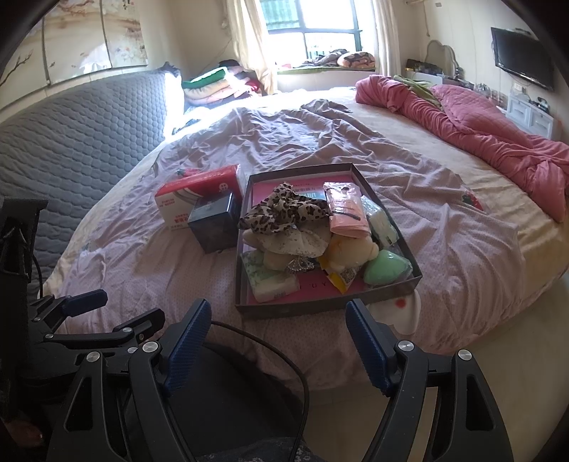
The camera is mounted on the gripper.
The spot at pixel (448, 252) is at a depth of ten inches.
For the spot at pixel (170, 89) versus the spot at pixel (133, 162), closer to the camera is the spot at pixel (133, 162).
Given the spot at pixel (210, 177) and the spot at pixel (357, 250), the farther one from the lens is the spot at pixel (210, 177).
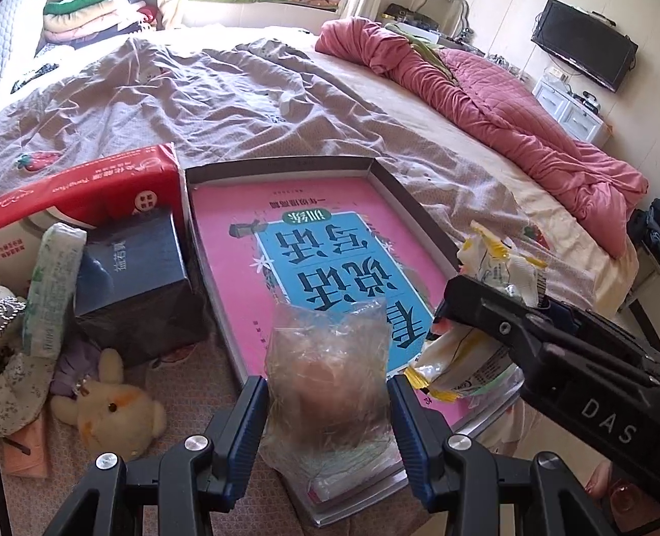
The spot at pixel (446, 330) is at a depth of six inches.
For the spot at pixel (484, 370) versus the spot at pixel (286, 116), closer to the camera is the spot at pixel (484, 370).
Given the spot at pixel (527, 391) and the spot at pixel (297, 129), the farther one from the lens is the spot at pixel (297, 129).
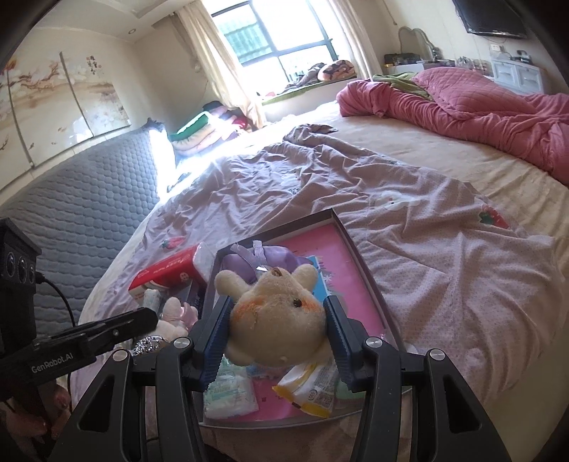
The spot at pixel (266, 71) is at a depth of one hundred six inches.
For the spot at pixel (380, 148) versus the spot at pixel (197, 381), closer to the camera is the spot at pixel (197, 381).
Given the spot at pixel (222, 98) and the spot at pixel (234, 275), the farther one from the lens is the spot at pixel (222, 98).
